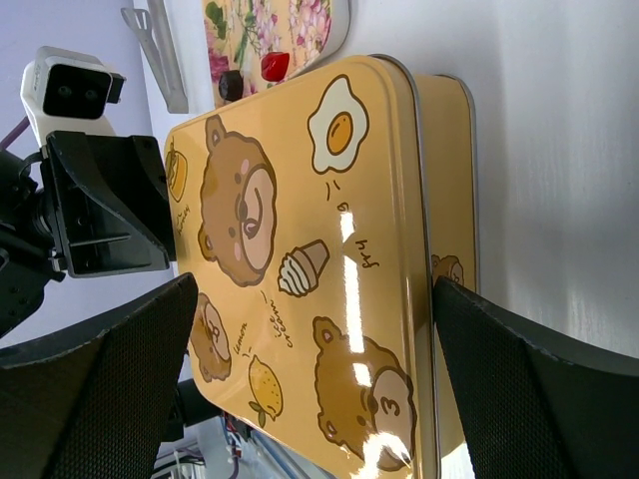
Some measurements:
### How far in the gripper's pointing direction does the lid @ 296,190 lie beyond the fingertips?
Roughly 1.7 inches ahead of the tips.

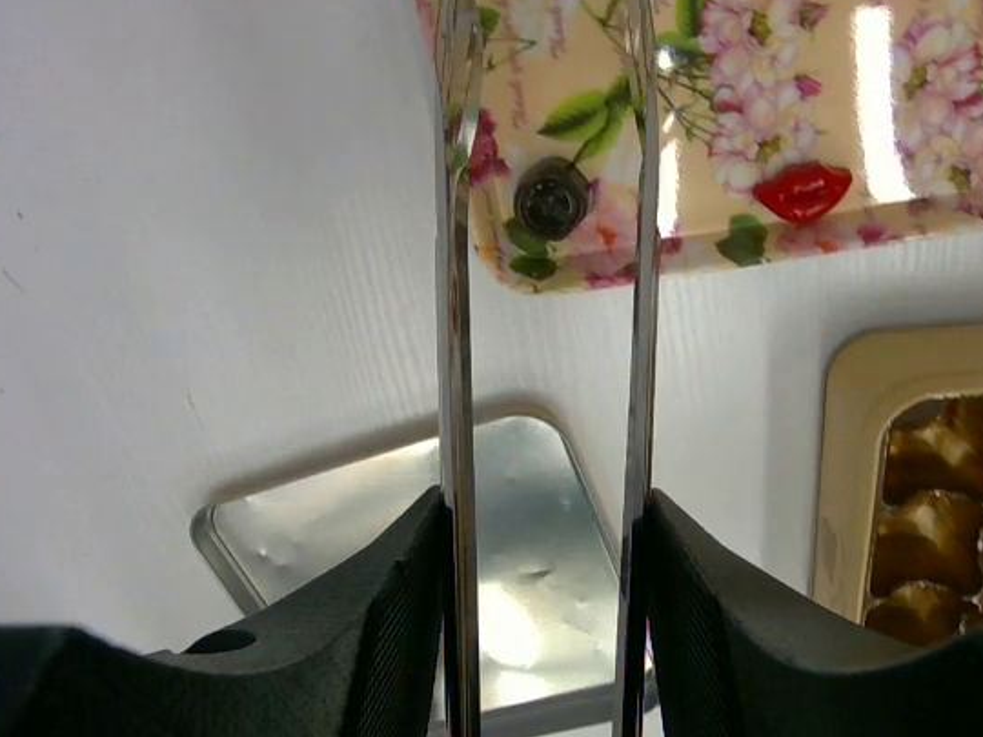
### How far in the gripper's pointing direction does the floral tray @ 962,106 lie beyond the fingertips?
Roughly 6.0 inches ahead of the tips.

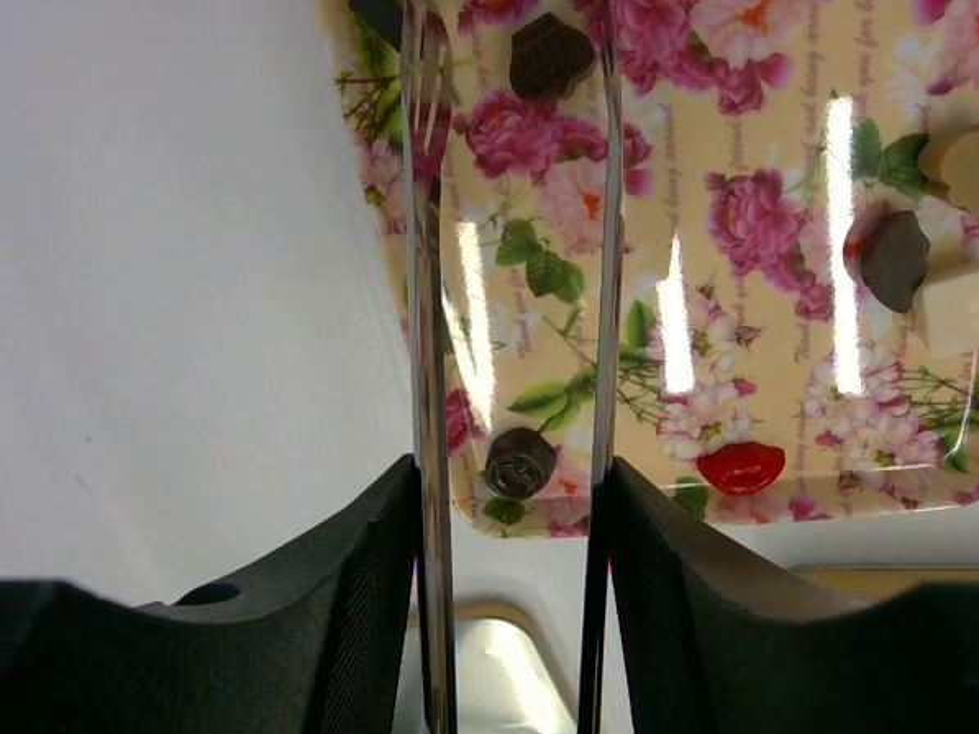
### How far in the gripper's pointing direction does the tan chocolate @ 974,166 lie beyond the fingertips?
Roughly 3.5 inches ahead of the tips.

